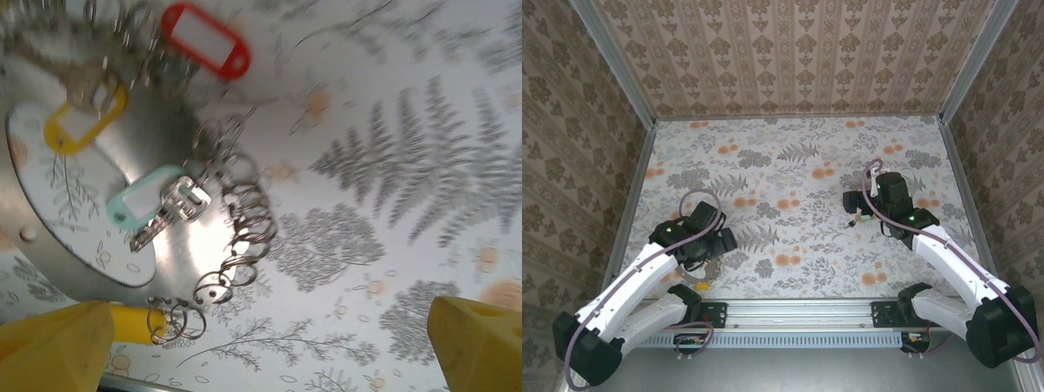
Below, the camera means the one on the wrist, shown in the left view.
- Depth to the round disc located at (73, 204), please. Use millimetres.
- 173 mm
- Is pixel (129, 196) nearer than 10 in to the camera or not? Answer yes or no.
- Yes
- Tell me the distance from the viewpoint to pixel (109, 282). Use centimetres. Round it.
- 18 cm
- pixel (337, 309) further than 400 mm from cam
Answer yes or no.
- No
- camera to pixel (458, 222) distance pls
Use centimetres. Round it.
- 20 cm
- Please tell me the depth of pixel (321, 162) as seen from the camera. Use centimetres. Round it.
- 19 cm
